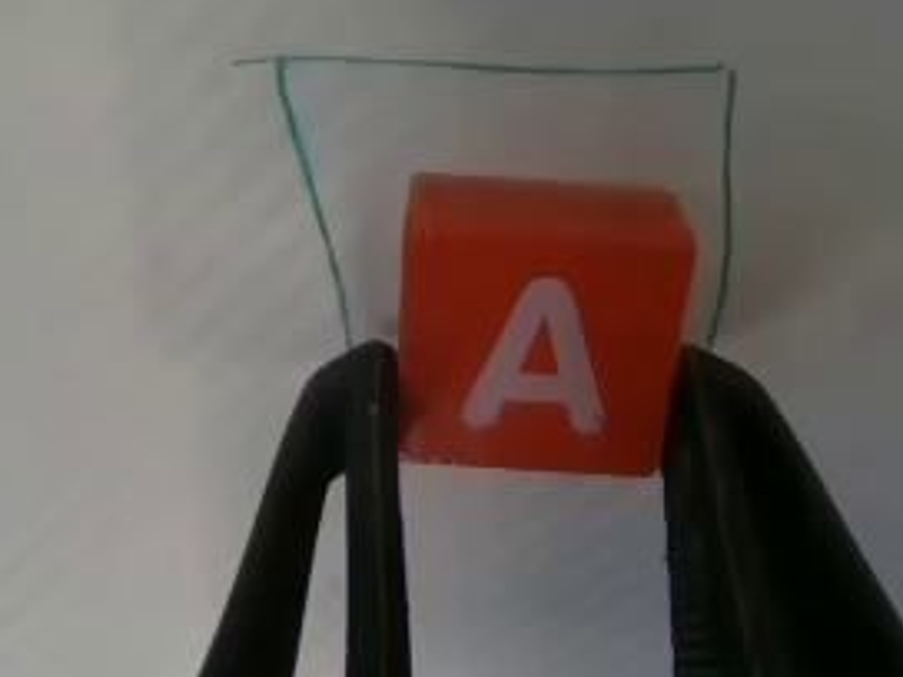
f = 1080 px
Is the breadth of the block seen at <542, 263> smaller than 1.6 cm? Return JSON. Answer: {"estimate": false}
